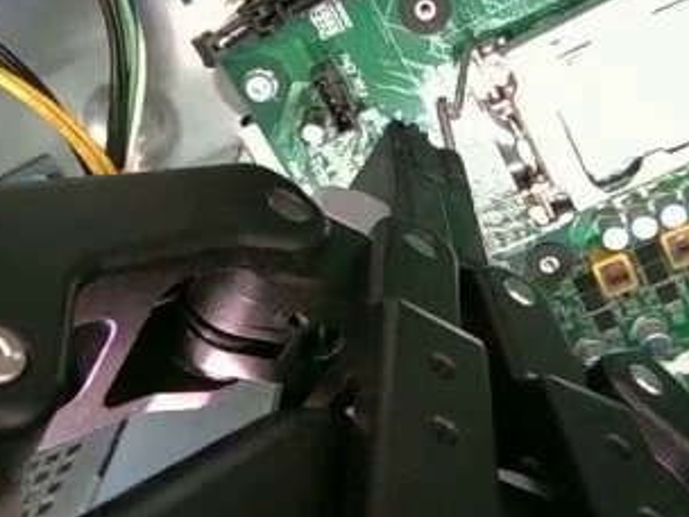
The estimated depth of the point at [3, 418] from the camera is 70mm.
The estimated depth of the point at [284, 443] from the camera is 83mm.
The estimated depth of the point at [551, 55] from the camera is 206mm.
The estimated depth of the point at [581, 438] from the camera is 94mm.
